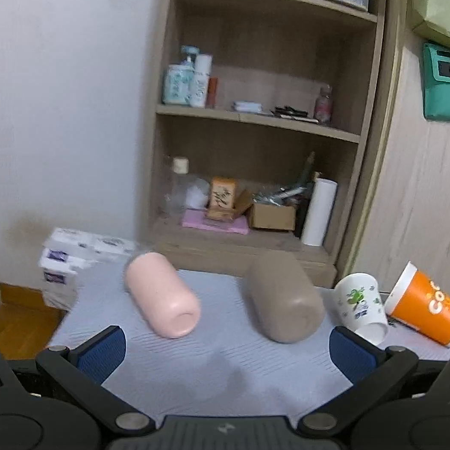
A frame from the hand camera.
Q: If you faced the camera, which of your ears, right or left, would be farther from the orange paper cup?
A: right
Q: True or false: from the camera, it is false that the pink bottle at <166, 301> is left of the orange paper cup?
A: false
